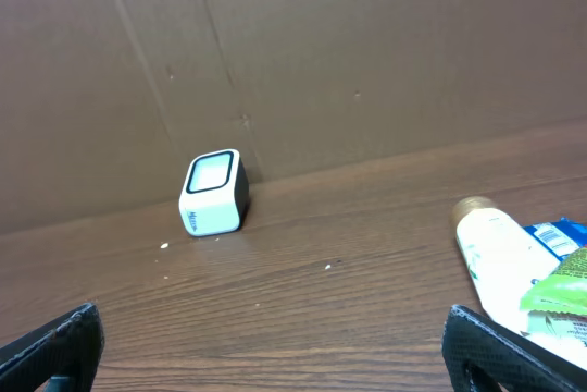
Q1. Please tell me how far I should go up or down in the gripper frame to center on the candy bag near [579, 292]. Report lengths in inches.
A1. 2.9 down

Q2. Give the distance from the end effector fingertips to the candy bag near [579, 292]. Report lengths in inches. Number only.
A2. 9.1

